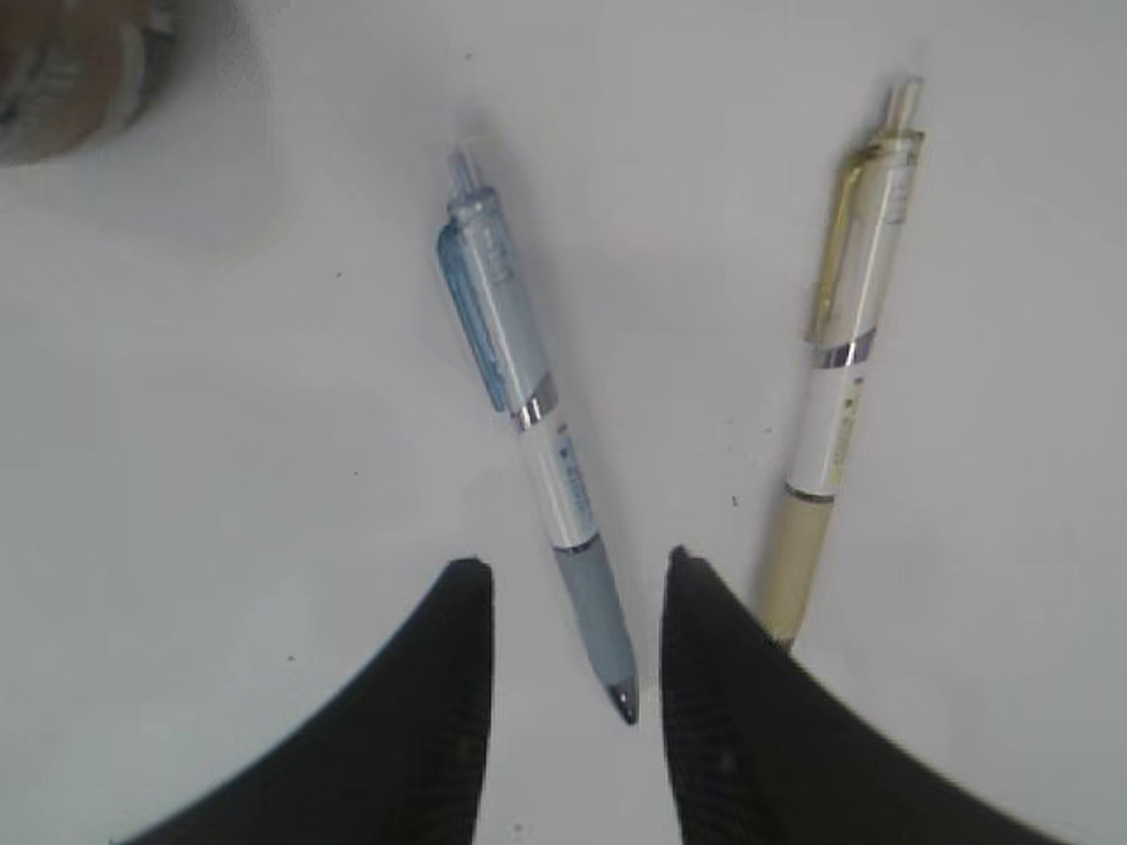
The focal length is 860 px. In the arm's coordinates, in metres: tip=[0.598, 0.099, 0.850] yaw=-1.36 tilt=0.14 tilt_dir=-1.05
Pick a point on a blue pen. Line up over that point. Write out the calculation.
Blue pen: at (530, 425)
Going straight down, the gripper lands at: (530, 418)
Gap right in the image ≈ 0.000 m
Gap up in the image ≈ -0.001 m
Image right, in the arm's axes = (cos(yaw), sin(yaw)) = (cos(-1.36), sin(-1.36)) = (0.209, -0.978)
Image up, in the arm's axes = (-sin(yaw), cos(yaw)) = (0.978, 0.209)
Move = gap right * image right + gap up * image up = 0.000 * (0.209, -0.978) + (-0.001) * (0.978, 0.209) = (-0.001, 0.000) m
Goal = tip + move = (0.598, 0.099) + (-0.001, 0.000) = (0.597, 0.099) m
Distance to move = sqrt((-0.001)^2 + 0.000^2) = 0.001 m
Lined up before moving (within 0.02 m)? 0.001 < 0.02, so yes
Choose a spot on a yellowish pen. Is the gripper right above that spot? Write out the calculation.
Yellowish pen: at (844, 377)
Going straight down, the gripper lands at: (530, 418)
Gap right in the image ≈ 0.072 m
Gap up in the image ≈ 0.009 m
Image right, in the arm's axes = (cos(yaw), sin(yaw)) = (cos(-1.36), sin(-1.36)) = (0.209, -0.978)
Image up, in the arm's axes = (-sin(yaw), cos(yaw)) = (0.978, 0.209)
Move = gap right * image right + gap up * image up = 0.072 * (0.209, -0.978) + 0.009 * (0.978, 0.209) = (0.024, -0.069) m
Goal = tip + move = (0.598, 0.099) + (0.024, -0.069) = (0.622, 0.030) m
Distance to move = sqrt(0.024^2 + (-0.069)^2) = 0.073 m
Lined up (within 0.02 m)? 0.073 >= 0.02, so no
